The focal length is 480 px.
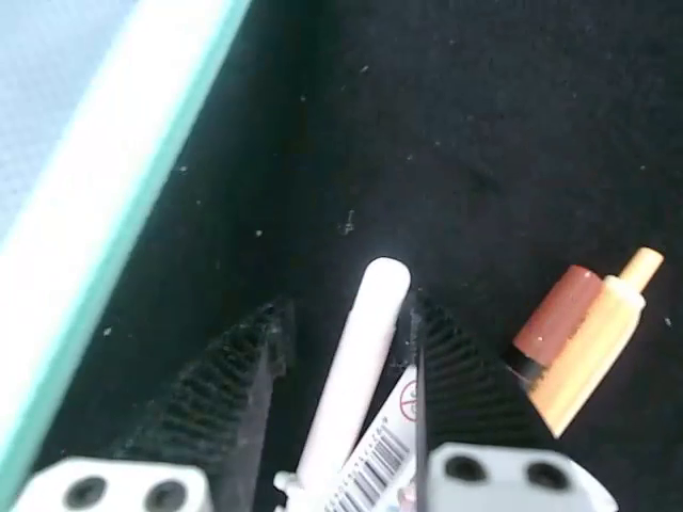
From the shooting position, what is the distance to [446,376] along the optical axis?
9.8cm

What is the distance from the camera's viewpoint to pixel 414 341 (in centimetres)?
11.7

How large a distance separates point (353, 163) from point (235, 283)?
0.143ft

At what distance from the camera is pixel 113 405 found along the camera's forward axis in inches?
5.24

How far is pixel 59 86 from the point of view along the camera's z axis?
116 millimetres

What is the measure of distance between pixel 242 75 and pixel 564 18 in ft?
0.256

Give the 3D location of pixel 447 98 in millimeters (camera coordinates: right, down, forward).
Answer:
(28, -37, 119)

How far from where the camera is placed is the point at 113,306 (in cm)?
12.8

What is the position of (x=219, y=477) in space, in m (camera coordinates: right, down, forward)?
(-0.019, 0.037, 0.078)

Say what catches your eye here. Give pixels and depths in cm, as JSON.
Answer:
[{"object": "brown marker", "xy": [560, 315], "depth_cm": 12.1}, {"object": "white pen", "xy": [356, 363], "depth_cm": 12.6}]

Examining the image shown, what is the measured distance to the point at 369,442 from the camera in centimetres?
12.7

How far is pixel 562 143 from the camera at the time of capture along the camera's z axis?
4.78 inches

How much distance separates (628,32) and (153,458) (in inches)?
5.43

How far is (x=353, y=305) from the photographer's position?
0.128 metres

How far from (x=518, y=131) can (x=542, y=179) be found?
1.4 centimetres
